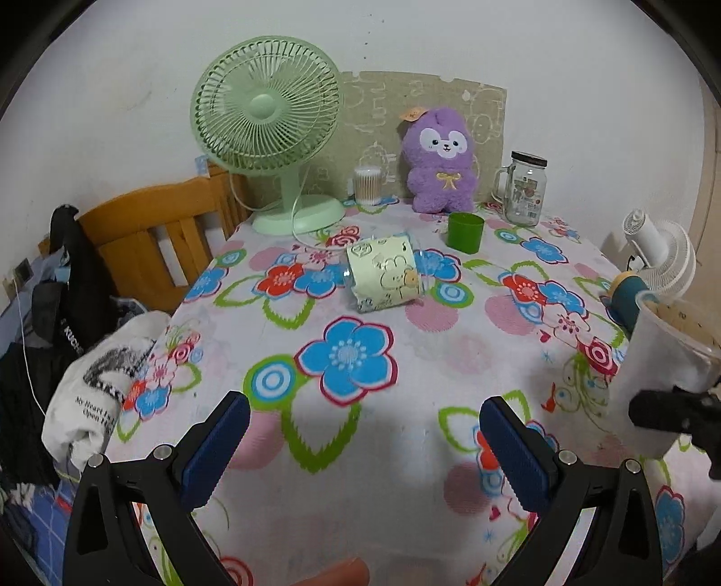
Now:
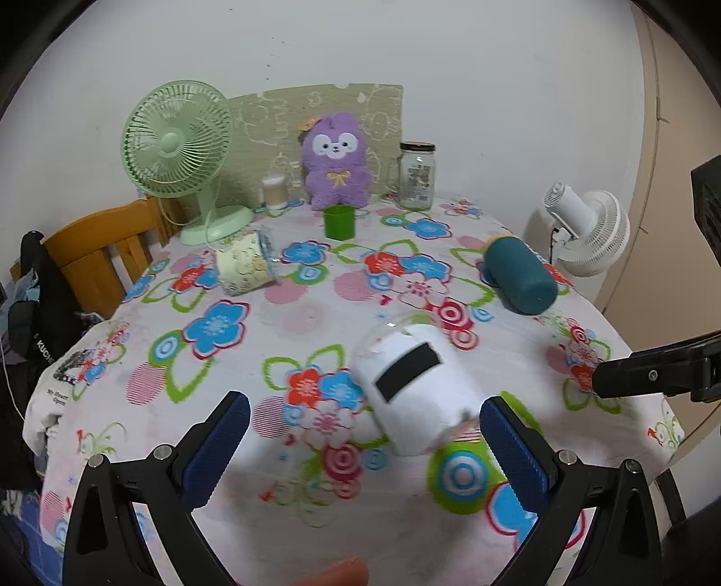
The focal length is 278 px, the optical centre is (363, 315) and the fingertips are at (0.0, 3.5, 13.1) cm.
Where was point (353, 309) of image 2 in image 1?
[518, 346]
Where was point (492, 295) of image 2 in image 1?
[622, 335]
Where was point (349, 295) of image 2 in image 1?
[507, 327]
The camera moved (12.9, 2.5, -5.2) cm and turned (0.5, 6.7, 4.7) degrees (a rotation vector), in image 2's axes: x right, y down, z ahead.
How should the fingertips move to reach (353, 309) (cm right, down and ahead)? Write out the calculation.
In image 1: (518, 346)
Lens distortion: too large to triangulate
Estimated depth ≈ 29.6 cm
Right of the camera = (x − centre x) × depth ÷ focal length = (353 − 363) × 29.6 ÷ 278 = -1.1 cm
Down from the camera = (y − centre y) × depth ÷ focal length = (309 − 315) × 29.6 ÷ 278 = -0.6 cm
From the fingertips = (right, down, depth) − fingertips = (-1.1, -0.6, 29.6) − (0.0, 3.5, 13.1) = (-1.1, -4.1, 16.5) cm
Between the fingers? no
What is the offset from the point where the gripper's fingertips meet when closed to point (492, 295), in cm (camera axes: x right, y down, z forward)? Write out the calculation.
In image 1: (622, 335)
Lens distortion: too large to triangulate
Estimated depth ≈ 31.2 cm
Right of the camera ≈ 15.8 cm
Down from the camera ≈ -2.4 cm
From the fingertips = (right, down, depth) − fingertips = (15.8, -2.4, 31.2) − (0.0, 3.5, 13.1) = (15.8, -5.9, 18.1) cm
Between the fingers? no
